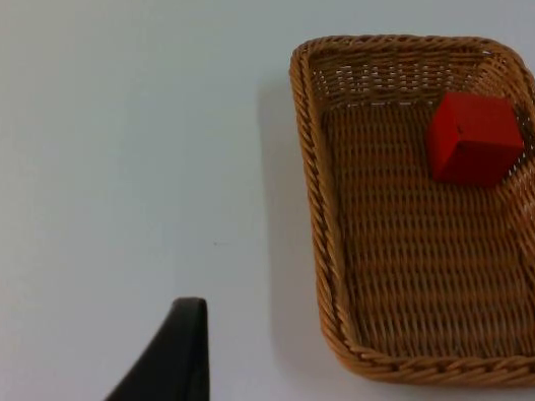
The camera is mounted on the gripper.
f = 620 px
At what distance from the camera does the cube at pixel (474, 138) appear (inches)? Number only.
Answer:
17.9
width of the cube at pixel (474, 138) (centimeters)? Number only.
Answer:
7.2
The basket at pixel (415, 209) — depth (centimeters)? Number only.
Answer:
47.9
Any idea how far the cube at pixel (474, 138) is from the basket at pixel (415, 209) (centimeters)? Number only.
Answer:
6.8
